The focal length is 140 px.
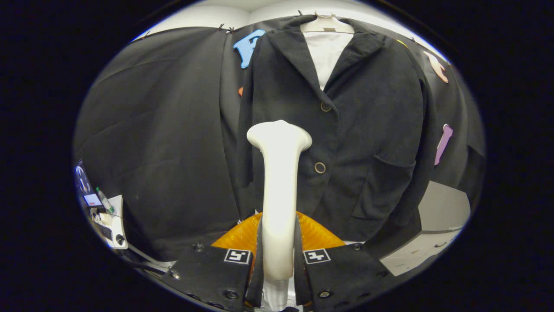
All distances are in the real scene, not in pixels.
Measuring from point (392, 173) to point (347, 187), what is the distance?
0.090 meters

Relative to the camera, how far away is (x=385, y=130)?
17.5 centimetres

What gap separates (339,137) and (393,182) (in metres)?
0.136

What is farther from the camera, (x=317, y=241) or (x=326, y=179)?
(x=326, y=179)

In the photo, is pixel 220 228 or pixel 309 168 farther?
pixel 220 228

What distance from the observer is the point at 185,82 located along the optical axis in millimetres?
523

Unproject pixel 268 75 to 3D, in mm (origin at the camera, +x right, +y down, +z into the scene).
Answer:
(-27, -194, 238)

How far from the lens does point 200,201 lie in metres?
0.876

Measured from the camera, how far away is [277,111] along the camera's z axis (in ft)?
0.845

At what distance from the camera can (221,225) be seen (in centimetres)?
112.1

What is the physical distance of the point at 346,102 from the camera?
0.639 feet

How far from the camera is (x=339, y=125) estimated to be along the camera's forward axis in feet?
0.690

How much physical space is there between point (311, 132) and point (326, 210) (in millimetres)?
181

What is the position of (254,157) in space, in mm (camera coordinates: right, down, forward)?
(-62, -1, 321)

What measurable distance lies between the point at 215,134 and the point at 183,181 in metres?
0.420

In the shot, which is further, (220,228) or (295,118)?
(220,228)

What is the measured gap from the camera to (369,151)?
19.5cm

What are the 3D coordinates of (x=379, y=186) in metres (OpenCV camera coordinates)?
(0.171, 0.056, 0.193)

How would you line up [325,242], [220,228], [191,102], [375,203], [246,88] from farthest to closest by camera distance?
[220,228] > [191,102] > [246,88] > [375,203] > [325,242]

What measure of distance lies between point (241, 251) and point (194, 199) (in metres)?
1.020

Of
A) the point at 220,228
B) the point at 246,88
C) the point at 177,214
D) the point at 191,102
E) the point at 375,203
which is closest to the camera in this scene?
the point at 375,203

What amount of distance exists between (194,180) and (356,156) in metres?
0.936

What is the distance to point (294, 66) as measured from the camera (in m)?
0.192
